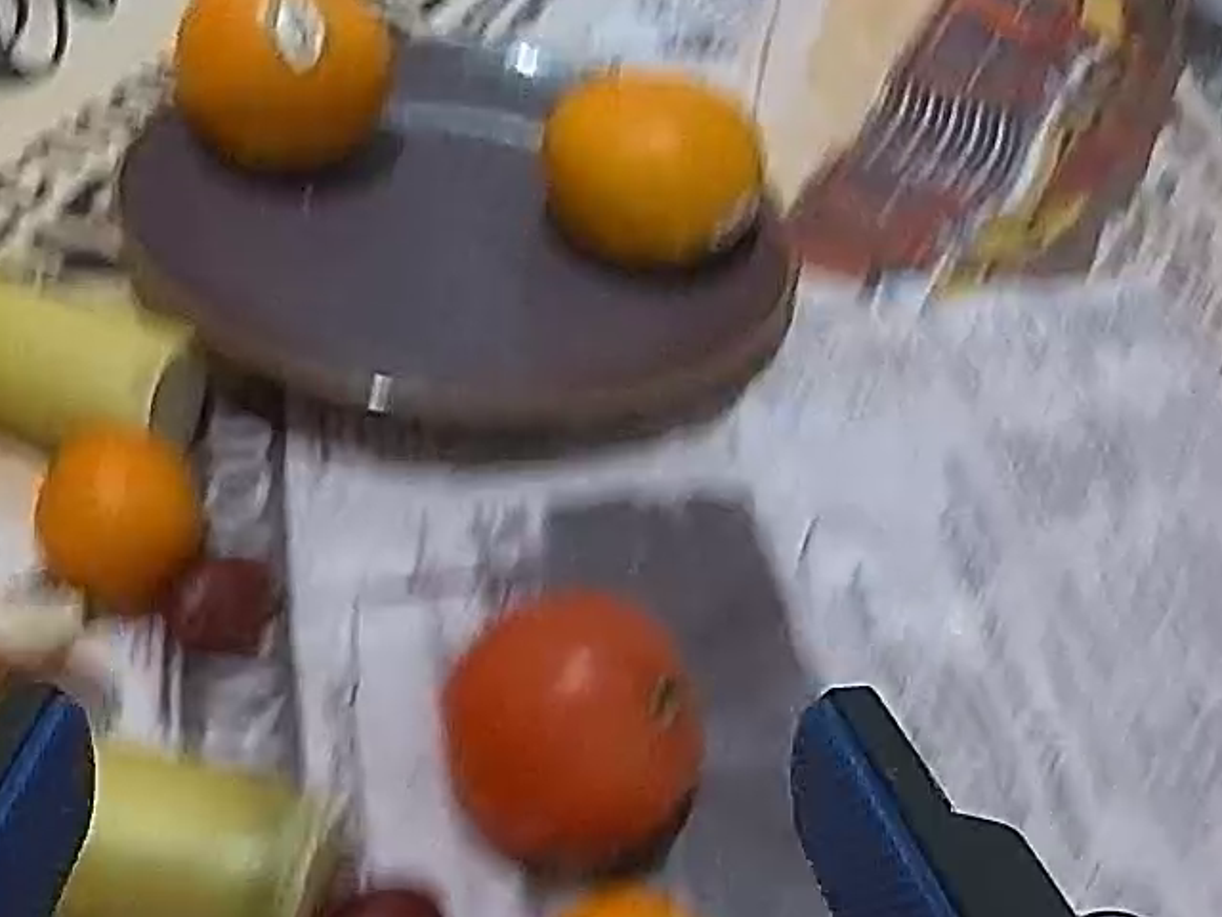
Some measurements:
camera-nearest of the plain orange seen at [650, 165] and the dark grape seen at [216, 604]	the dark grape
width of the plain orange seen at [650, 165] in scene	6.1 centimeters
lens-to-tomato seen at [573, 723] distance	19.8 centimeters
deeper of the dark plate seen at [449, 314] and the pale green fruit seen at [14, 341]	the dark plate
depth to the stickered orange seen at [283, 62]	31.7 centimeters
